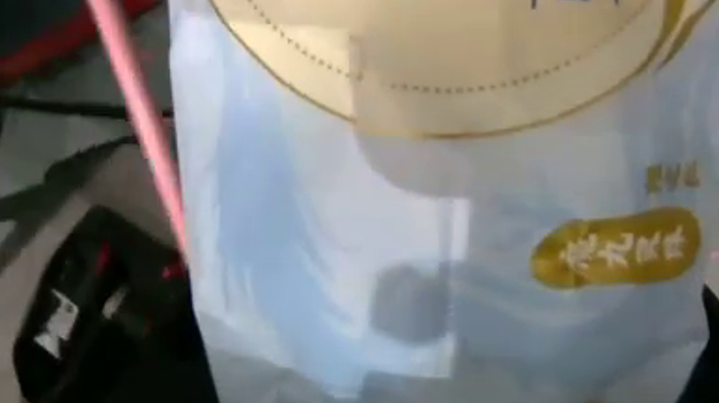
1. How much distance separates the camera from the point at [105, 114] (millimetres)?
1032 millimetres
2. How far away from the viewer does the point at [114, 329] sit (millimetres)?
833 millimetres
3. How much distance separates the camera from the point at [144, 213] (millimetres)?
769 millimetres
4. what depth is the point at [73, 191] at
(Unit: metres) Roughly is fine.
0.79 metres
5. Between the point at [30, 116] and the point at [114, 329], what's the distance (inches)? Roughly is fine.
19 inches
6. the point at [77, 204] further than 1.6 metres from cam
No
